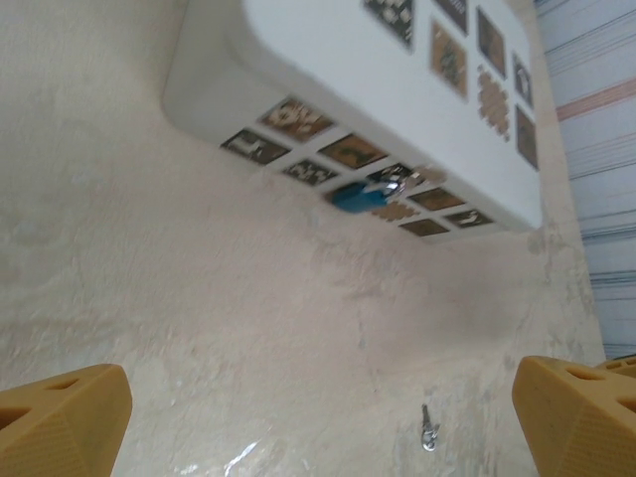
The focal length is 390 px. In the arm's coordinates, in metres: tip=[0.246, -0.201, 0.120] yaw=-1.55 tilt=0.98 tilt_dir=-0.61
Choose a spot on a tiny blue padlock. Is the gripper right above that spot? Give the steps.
Tiny blue padlock: pixel (360, 196)
Spot straight below the gripper: (159, 362)
Error right in the image: about 0.095 m
Error up in the image: about 0.093 m
Image right, in the arm's axes = (cos(yaw), sin(yaw)) = (cos(-1.55), sin(-1.55)) = (0.021, -1.000)
Image up, in the arm's axes = (-sin(yaw), cos(yaw)) = (1.000, 0.021)
Move = error right * image right + error up * image up = 0.095 * (0.021, -1.000) + 0.093 * (1.000, 0.021) = (0.095, -0.093) m
New position = tip + move = (0.246, -0.201) + (0.095, -0.093) = (0.341, -0.294) m
Distance to move = sqrt(0.095^2 + (-0.093)^2) = 0.133 m
Lined up (within 0.02 m)? 0.133 >= 0.02, so no
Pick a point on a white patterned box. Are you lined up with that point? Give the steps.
White patterned box: pixel (348, 89)
Spot straight below the gripper: (159, 362)
Error right in the image: about 0.030 m
Error up in the image: about 0.105 m
Image right, in the arm's axes = (cos(yaw), sin(yaw)) = (cos(-1.55), sin(-1.55)) = (0.021, -1.000)
Image up, in the arm's axes = (-sin(yaw), cos(yaw)) = (1.000, 0.021)
Move = error right * image right + error up * image up = 0.030 * (0.021, -1.000) + 0.105 * (1.000, 0.021) = (0.106, -0.028) m
New position = tip + move = (0.246, -0.201) + (0.106, -0.028) = (0.352, -0.229) m
Distance to move = sqrt(0.106^2 + (-0.028)^2) = 0.110 m
Lined up (within 0.02 m)? 0.110 >= 0.02, so no
